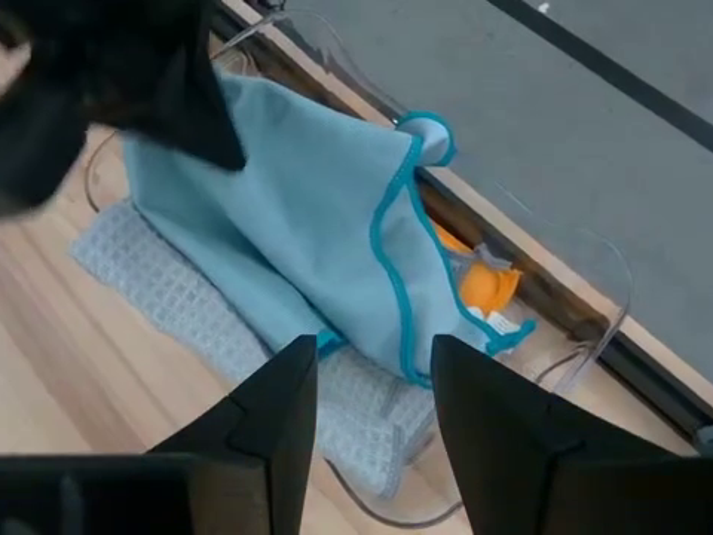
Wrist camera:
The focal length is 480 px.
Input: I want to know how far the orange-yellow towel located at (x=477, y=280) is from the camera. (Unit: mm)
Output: 313 millimeters.
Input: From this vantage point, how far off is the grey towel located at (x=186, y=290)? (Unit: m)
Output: 0.235 meters.
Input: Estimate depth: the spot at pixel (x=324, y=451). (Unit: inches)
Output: 8.5 inches.
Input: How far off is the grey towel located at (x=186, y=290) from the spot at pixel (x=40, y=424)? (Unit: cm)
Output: 17.7 centimeters.
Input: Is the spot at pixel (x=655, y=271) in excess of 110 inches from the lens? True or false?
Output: False.
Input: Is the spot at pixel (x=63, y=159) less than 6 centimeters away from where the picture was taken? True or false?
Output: False.
